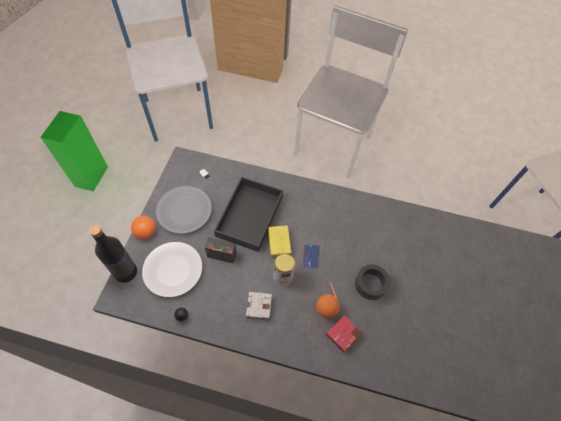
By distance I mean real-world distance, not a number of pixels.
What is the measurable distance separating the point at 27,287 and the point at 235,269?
1.519 meters

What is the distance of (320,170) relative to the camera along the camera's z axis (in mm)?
2759

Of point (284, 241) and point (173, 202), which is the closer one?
point (284, 241)

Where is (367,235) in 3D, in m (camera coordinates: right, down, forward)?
(0.312, 0.089, 1.502)

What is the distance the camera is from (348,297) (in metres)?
1.383

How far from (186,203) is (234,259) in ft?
0.942

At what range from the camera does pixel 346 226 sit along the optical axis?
59.70 inches

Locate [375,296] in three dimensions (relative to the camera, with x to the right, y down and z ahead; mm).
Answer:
(305, 276, 1350)

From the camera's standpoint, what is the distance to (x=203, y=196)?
1.540m

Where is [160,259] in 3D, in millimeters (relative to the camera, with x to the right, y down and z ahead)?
(-404, 165, 1420)

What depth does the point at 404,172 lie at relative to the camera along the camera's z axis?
2.773 m

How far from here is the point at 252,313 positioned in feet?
4.322

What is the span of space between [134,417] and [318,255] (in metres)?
1.280

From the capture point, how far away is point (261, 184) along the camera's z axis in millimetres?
1541

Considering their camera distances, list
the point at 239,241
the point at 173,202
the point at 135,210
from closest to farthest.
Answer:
the point at 239,241 → the point at 173,202 → the point at 135,210

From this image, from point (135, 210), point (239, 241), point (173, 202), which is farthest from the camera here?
point (135, 210)

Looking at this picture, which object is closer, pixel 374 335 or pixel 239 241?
pixel 374 335

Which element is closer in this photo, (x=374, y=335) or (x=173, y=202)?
(x=374, y=335)

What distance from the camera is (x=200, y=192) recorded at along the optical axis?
1.546 metres

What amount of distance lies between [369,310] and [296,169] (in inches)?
60.01

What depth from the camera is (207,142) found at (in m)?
2.840

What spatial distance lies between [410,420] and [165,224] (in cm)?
151.5

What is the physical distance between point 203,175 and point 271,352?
0.702 meters
